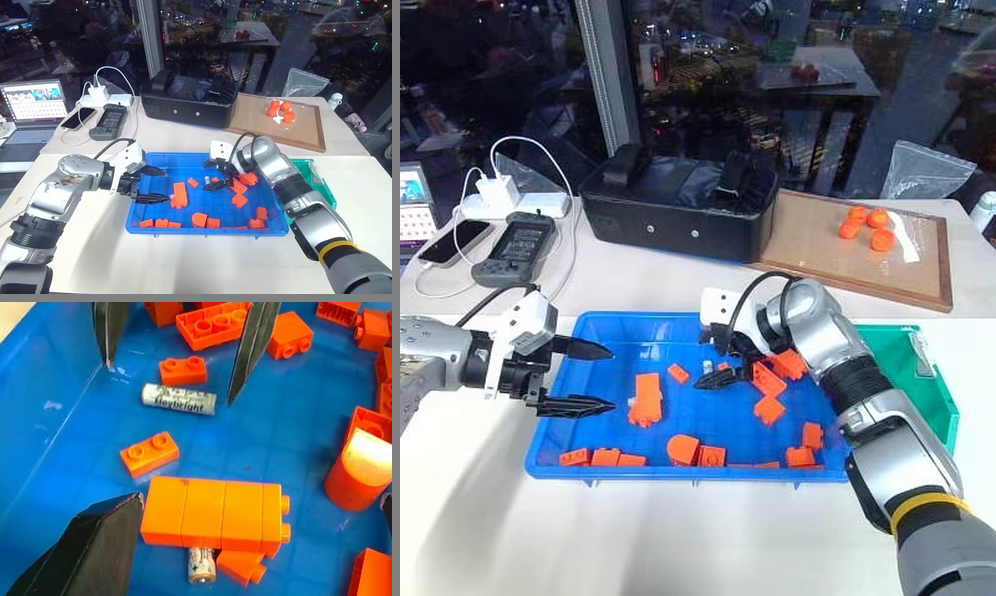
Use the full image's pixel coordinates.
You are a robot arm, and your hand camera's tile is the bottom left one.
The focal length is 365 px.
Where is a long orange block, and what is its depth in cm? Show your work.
Pixel: (211, 513)
Edges: (199, 546), (205, 479)
Size in pixels = √((205 − 199)² + (546 − 479)²) = 67 px
Real size ≈ 3.2 cm
Distance = focal length × real size ÷ size in pixels = 365 × 3.2 ÷ 67 = 17.4 cm
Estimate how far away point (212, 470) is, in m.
0.210
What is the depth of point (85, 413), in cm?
22.3
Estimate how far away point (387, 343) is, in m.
0.275
